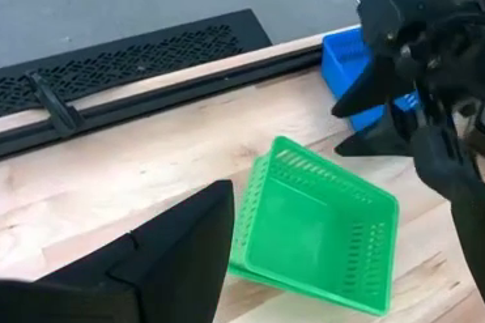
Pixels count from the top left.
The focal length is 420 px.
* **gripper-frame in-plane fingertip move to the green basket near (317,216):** 1 mm to the right, 186 mm down
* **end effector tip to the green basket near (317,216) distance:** 343 mm
